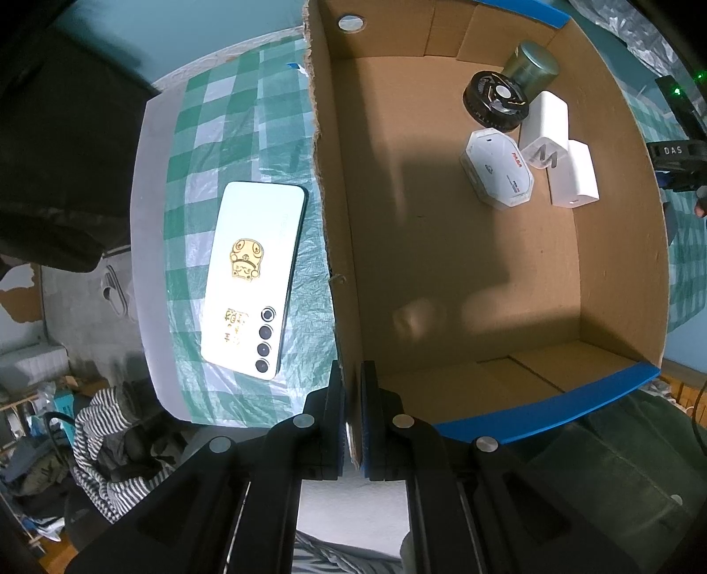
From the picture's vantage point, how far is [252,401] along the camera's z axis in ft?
0.711

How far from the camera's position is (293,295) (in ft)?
0.675

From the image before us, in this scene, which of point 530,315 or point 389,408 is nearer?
point 389,408

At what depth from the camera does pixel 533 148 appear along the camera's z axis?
0.156 meters

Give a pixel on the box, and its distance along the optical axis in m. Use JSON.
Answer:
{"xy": [464, 274], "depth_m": 0.194}

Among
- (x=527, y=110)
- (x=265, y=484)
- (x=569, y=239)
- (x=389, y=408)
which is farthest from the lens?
(x=569, y=239)

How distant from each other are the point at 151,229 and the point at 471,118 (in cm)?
31.6

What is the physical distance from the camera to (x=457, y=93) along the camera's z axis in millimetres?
180

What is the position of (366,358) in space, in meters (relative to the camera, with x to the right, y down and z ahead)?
(0.011, 0.046, 0.200)

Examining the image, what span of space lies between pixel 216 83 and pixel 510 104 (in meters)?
0.282

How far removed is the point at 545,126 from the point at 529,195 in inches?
2.39

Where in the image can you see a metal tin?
(533, 68)

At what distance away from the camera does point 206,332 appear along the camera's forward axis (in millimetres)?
212

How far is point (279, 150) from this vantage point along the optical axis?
0.195 metres

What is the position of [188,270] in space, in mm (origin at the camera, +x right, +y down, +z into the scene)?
(-144, -24, 209)

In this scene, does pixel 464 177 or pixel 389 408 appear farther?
pixel 464 177

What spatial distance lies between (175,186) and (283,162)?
11.3 cm

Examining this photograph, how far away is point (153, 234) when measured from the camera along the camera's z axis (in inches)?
8.20

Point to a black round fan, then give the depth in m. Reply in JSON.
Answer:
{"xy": [494, 100], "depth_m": 0.153}

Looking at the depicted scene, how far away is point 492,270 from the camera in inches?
7.60

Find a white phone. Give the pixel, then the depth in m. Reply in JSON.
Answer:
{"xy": [254, 277], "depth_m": 0.203}
